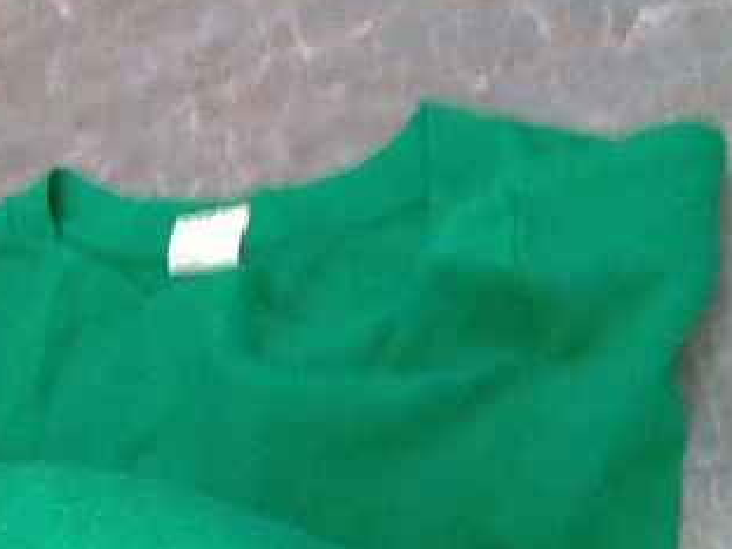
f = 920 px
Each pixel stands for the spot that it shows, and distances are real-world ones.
**Question:** Compute the norm of the vector from the spot at pixel (376, 43) to the spot at pixel (425, 5).
**Answer:** Estimated: 2.1 centimetres.

**Question:** Work out whether the spot at pixel (683, 503) or the spot at pixel (214, 357) is the more distant one.
**Answer:** the spot at pixel (214, 357)

**Question:** Tell me the distance between the spot at pixel (41, 369) and the spot at pixel (165, 97).
**Answer:** 11.9 centimetres or so.

**Question:** What's the camera's distance to the spot at pixel (41, 369)?
**Answer:** I'd say 32.8 centimetres.

**Question:** Not the pixel distance, the real one: how far is the spot at pixel (214, 357) from the spot at pixel (683, 503)?
**Answer:** ~14.9 centimetres

**Question:** checking depth order, the spot at pixel (376, 43) or the spot at pixel (709, 184) nearer the camera?
**Answer:** The spot at pixel (709, 184) is in front.

**Question:** Work out how far the spot at pixel (425, 5) is from the camera's viewpoint.
**Answer:** Roughly 32.9 centimetres.

